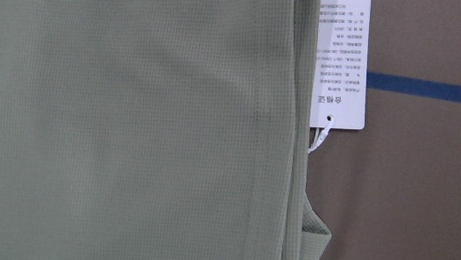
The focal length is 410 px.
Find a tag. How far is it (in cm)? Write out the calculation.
Pixel: (341, 68)
Edge pixels: (317, 45), (367, 47)
Apparent span = √((367 - 317)² + (47 - 45)²) = 50 px
Actual span ≈ 3.0 cm
Depth = focal length × actual span / apparent span = 410 × 3.0 / 50 = 24.6 cm
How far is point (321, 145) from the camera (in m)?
0.25
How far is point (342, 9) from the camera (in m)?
0.25
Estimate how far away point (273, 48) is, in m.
0.25
